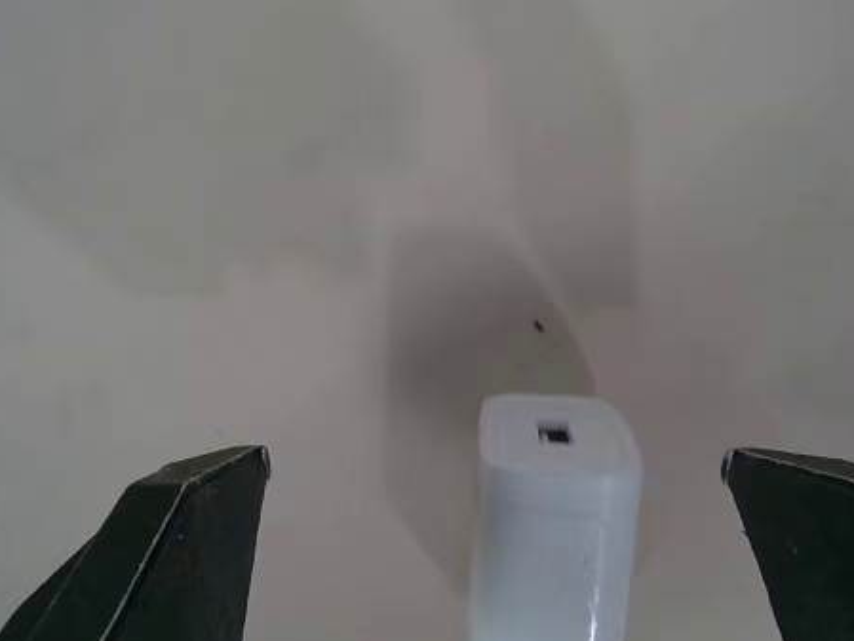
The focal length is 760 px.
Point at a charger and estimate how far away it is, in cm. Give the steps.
Location: (552, 575)
Edge pixels: (470, 575), (628, 584)
Apparent size = √((628 - 470)² + (584 - 575)²) = 158 px
True size ≈ 2.3 cm
Depth = focal length × true size / apparent size = 760 × 2.3 / 158 = 11.1 cm
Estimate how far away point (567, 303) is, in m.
0.138
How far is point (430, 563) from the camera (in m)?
0.149
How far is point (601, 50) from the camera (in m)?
0.126
